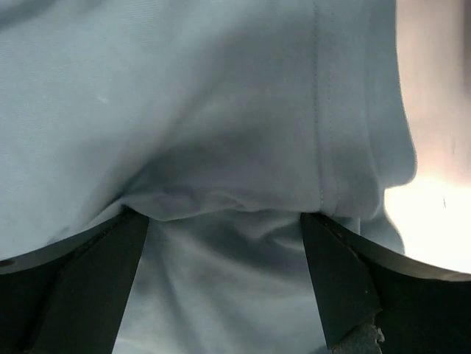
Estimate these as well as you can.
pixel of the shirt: column 184, row 96
